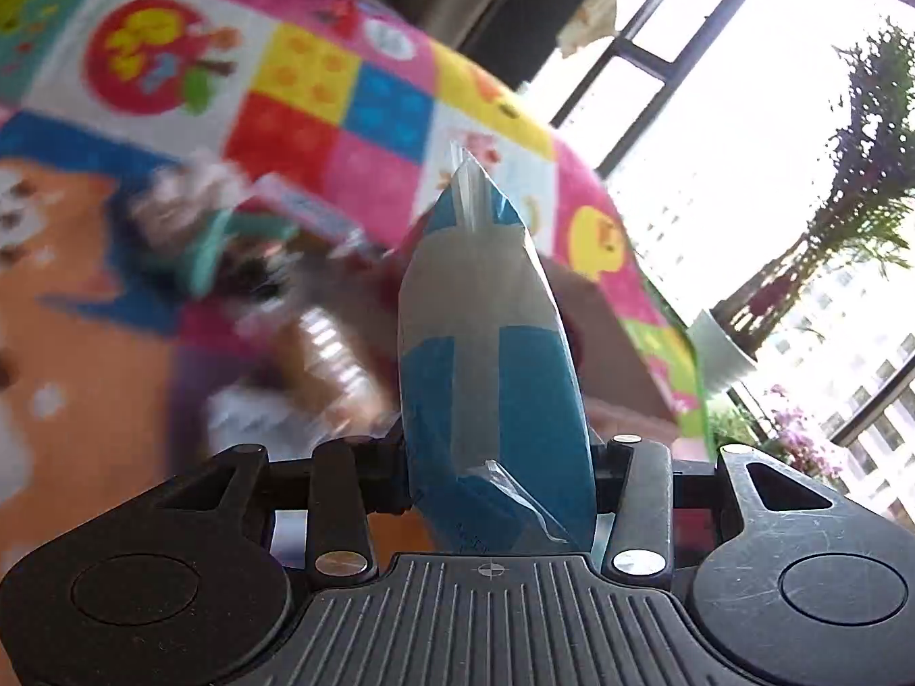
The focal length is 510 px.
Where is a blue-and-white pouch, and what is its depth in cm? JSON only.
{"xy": [488, 362], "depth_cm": 10.9}
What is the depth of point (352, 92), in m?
0.466
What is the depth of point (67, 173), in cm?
24.7
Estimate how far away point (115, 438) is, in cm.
17.0
